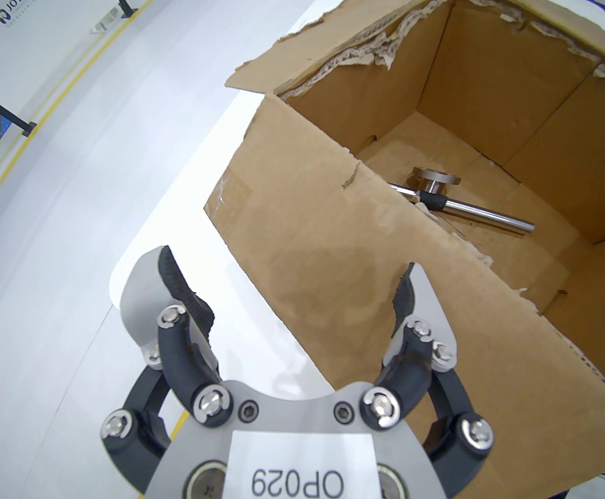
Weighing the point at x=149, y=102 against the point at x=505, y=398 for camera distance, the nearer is the point at x=505, y=398.
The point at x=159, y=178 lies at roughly 1227 mm from the camera.
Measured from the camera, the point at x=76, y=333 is 1034 mm away.
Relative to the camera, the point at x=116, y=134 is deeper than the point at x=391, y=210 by 1311 mm.
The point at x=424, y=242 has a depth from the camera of 103 mm.
